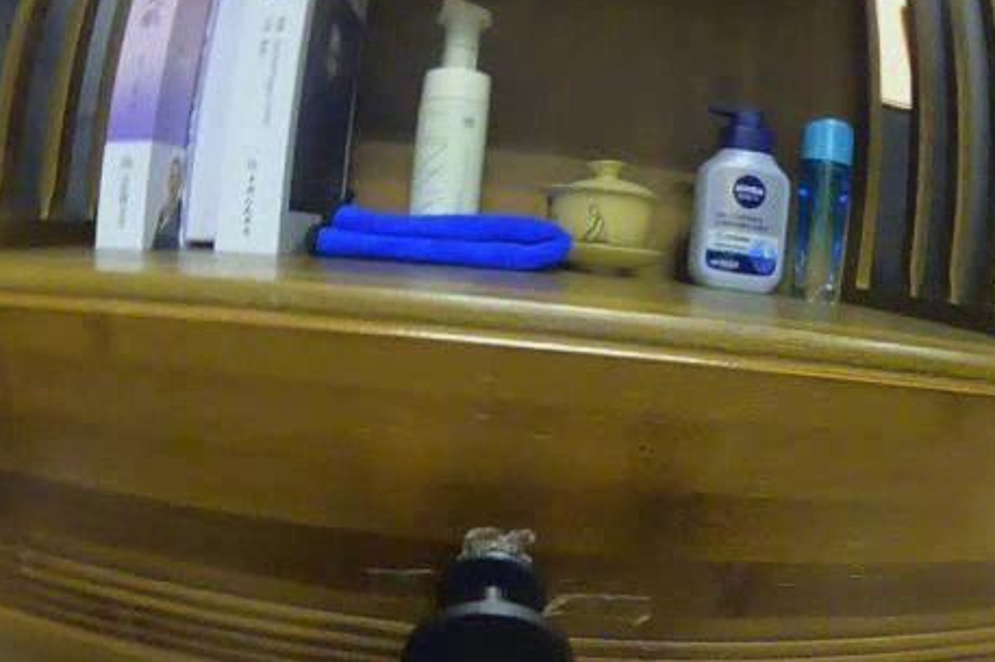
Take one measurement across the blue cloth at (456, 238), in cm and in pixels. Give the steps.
Actual size ≈ 13.7 cm
Edge pixels: (316, 231), (570, 245)
Size in the image = √((570 - 316)² + (245 - 231)²) = 254 px
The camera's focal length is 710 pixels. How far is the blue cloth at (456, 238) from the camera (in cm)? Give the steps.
Distance = focal length × actual size / size in the image = 710 × 13.7 / 254 = 38.3 cm
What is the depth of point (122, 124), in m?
0.317
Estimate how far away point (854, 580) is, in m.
0.198
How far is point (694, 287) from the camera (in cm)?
43.0
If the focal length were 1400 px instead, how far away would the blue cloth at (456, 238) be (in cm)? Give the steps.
Distance = focal length × actual size / size in the image = 1400 × 13.7 / 254 = 75.5 cm
